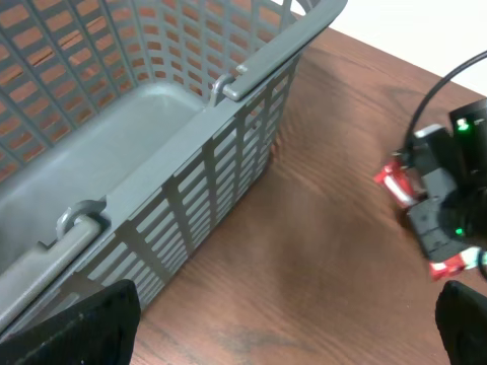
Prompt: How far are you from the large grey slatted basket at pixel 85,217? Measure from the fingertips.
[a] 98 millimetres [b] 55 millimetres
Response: a

